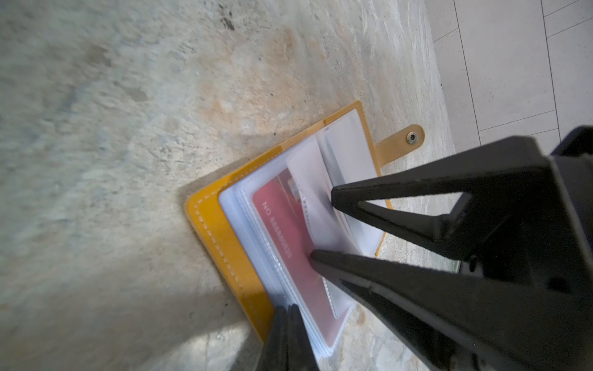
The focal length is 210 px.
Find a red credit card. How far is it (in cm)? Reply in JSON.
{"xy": [276, 201], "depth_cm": 9.5}
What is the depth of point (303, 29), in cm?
14.4
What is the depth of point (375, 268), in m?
0.077
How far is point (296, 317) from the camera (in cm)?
8.3
